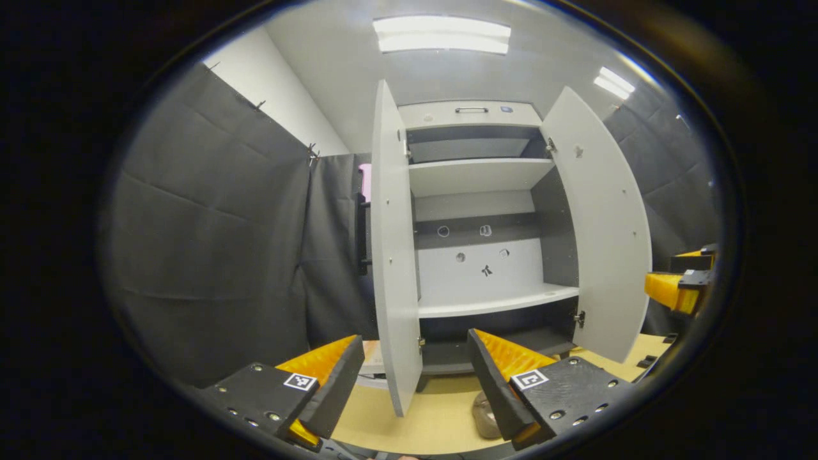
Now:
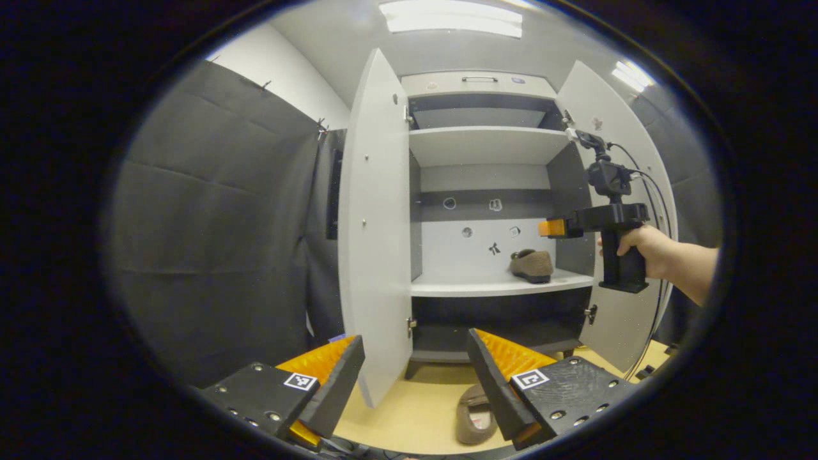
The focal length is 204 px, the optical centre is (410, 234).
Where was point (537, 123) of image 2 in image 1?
[521, 150]
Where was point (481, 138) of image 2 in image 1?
[472, 171]
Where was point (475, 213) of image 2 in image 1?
[467, 239]
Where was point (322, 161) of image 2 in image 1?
[315, 189]
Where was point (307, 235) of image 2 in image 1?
[303, 263]
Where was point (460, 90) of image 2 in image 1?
[454, 122]
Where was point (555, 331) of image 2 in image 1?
[548, 337]
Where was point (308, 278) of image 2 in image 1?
[307, 305]
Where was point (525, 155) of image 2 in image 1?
[511, 183]
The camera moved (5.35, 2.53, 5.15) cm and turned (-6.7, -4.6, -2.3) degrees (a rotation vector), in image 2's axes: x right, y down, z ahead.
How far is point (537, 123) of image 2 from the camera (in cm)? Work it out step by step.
Same point in image 1: (521, 150)
Lens distortion: too large to triangulate
Estimated depth: about 52.8 cm
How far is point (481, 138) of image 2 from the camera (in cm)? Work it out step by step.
Same point in image 1: (472, 171)
Lens distortion: too large to triangulate
Estimated depth: about 52.3 cm
